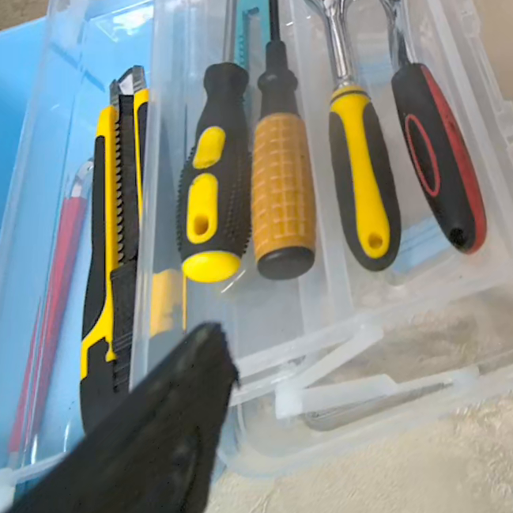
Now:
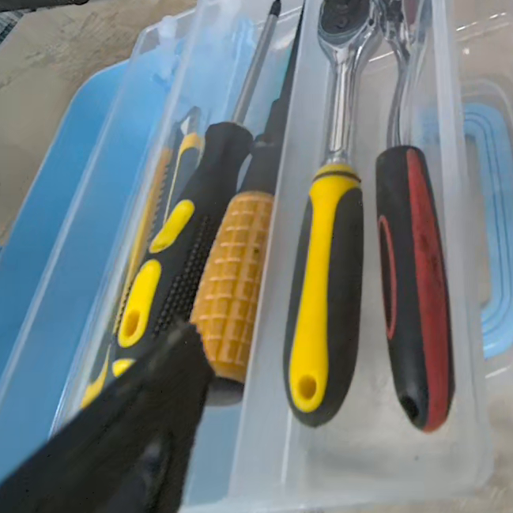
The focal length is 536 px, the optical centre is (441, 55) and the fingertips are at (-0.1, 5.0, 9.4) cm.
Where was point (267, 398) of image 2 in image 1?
[333, 258]
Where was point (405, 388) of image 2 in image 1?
[451, 225]
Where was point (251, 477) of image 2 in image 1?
[339, 309]
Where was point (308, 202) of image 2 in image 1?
[333, 116]
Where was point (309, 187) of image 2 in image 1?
[330, 105]
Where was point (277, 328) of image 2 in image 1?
[332, 208]
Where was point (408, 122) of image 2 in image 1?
[410, 47]
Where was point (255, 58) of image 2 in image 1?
[227, 9]
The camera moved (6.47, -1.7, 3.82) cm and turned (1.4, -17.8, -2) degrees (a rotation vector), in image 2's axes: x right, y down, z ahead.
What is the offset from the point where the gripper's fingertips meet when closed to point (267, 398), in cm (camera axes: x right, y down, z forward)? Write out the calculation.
In image 1: (333, 258)
Lens distortion: small
Without the rotation = (333, 258) rotated by (-1.4, 17.8, 2) degrees = (494, 269)
Parallax in x = 494 - 267 = 227 px
Pixels from centre = 494 - 441 = 53 px
Depth = (focal length * move right - pixels from centre * move ahead) / parallax = (536 * 6.47 - 53 * 3.82) / 227 = (3467.92 - 202.46) / 227 = 3265.46 / 227 = 14.4 cm
Right of the camera: about -4.7 cm
Down from the camera: about 8.6 cm
Offset = (right, down, depth) - fingertips = (-4.7, 8.6, 14.4) - (-0.1, 5.0, 9.4) = (-4.6, 3.6, 5.0) cm
Is that point where the fingertips would close? no
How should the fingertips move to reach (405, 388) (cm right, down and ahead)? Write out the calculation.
In image 1: (451, 225)
Lens distortion: small
Without the rotation = (451, 225) rotated by (-1.4, 17.8, 2) degrees = (618, 253)
Parallax in x = 618 - 405 = 213 px
Pixels from centre = 618 - 441 = 177 px
Depth = (focal length * move right - pixels from centre * move ahead) / parallax = (536 * 6.47 - 177 * 3.82) / 213 = (3467.92 - 676.14) / 213 = 2791.78 / 213 = 13.1 cm
Right of the camera: about -0.9 cm
Down from the camera: about 7.6 cm
Offset = (right, down, depth) - fingertips = (-0.9, 7.6, 13.1) - (-0.1, 5.0, 9.4) = (-0.8, 2.6, 3.7) cm
Is that point where the fingertips would close? no
